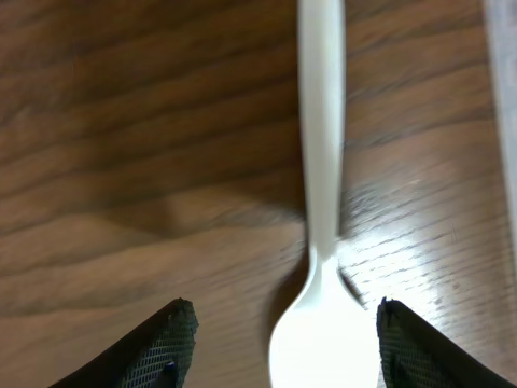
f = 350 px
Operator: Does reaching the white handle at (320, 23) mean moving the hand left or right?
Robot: For the white handle, it's right.
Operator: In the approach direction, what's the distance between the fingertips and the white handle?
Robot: Close to 35 millimeters.
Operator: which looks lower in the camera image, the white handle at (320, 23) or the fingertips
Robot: In the camera image, the fingertips appear lower than the white handle at (320, 23).
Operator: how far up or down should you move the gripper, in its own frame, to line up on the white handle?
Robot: 72 millimeters up relative to the gripper axis.
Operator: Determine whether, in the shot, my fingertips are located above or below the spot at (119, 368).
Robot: In the shot, the fingertips are above the spot at (119, 368).
